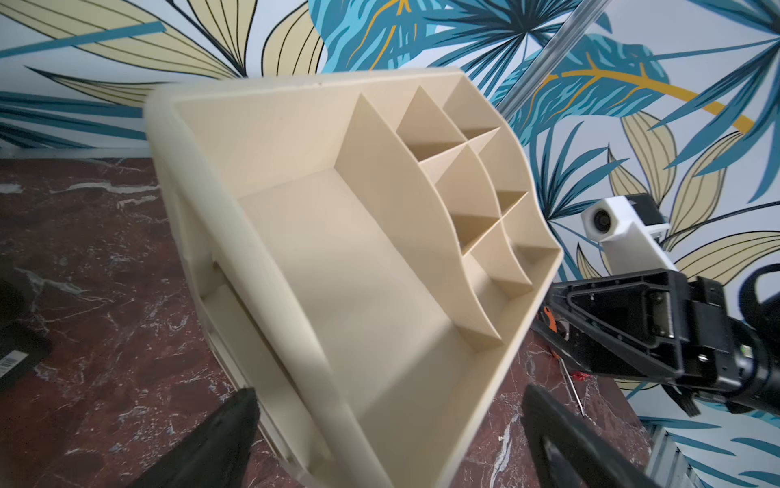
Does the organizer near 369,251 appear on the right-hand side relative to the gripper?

No.

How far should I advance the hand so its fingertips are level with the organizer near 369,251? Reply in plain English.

88 mm more.

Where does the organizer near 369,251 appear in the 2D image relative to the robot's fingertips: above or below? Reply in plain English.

The organizer near 369,251 appears above the robot's fingertips in the 2D image.

